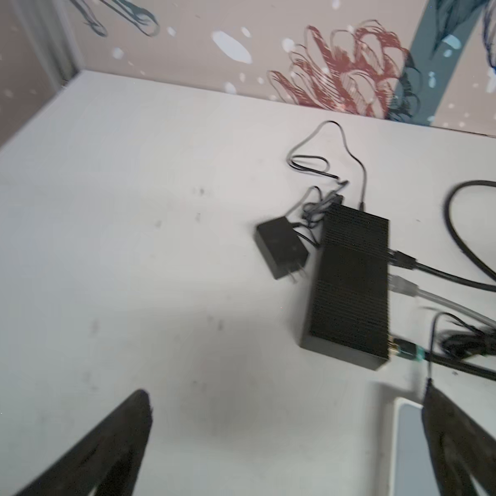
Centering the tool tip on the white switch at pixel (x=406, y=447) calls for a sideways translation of 91 mm to the right.
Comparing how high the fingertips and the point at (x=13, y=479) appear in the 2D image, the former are higher.
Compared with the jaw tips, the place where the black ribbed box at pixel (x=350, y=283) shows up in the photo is higher.
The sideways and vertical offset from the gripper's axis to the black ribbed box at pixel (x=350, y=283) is 60 mm to the right and 51 mm down.
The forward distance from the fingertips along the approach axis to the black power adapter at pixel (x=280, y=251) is 164 mm.
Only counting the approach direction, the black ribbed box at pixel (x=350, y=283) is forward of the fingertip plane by 140 mm.
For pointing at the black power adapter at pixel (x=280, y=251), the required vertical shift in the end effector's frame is down.
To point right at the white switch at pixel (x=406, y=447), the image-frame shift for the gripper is down.
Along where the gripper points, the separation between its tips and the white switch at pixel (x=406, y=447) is 57 mm.
